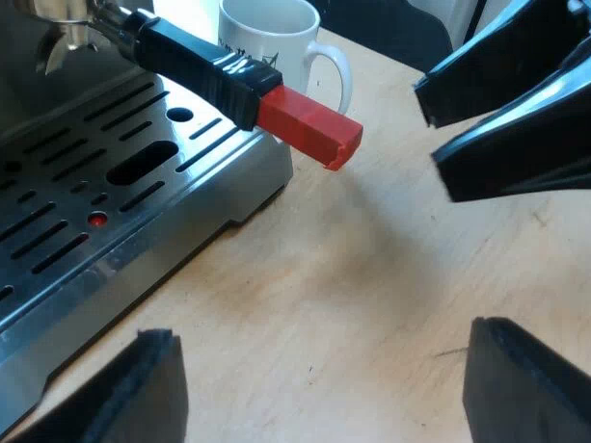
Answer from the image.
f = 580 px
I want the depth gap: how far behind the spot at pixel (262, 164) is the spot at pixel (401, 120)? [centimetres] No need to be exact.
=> 16 centimeters.
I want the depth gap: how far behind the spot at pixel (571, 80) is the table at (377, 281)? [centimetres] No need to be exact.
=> 26 centimeters.
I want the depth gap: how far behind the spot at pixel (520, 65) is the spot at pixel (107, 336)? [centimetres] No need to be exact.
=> 10 centimeters.
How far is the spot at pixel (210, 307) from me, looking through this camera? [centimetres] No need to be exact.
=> 38 centimeters.
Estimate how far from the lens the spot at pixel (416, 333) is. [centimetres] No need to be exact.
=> 39 centimeters.
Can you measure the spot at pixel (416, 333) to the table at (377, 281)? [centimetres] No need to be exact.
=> 5 centimeters.
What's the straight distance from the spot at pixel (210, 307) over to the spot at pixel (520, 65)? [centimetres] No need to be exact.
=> 23 centimeters.
